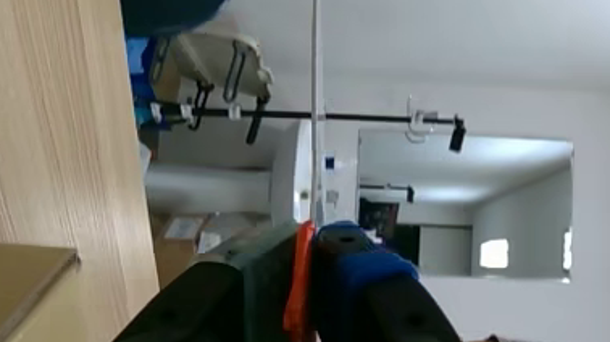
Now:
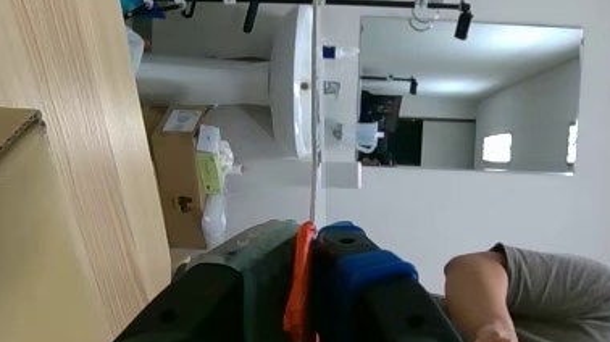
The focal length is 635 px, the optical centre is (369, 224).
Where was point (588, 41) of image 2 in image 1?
[577, 152]
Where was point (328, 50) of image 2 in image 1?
[328, 161]
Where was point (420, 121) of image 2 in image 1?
[417, 228]
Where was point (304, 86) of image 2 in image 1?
[303, 195]
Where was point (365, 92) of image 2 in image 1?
[363, 200]
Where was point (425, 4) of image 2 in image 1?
[420, 118]
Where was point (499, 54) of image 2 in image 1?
[492, 164]
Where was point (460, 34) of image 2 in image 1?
[455, 146]
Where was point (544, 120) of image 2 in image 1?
[539, 227]
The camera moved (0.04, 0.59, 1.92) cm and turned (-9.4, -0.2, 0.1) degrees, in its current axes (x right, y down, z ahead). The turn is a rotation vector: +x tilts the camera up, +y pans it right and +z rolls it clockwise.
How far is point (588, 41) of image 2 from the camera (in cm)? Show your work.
Match in image 1: (577, 152)
Lens distortion: small
With the camera's turn undone = (577, 152) rotated by (9.4, 0.2, -0.1) degrees = (586, 43)
Shift in x = 586 - 588 = -2 px, too small to triangulate
Estimated depth ≈ 239.4 cm
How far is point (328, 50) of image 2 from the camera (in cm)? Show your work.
Match in image 1: (328, 161)
Lens distortion: small
With the camera's turn undone = (328, 161) rotated by (9.4, 0.2, -0.1) degrees = (329, 53)
Shift in y = 53 - 50 = 3 px, too small to triangulate
Estimated depth ≈ 238.4 cm
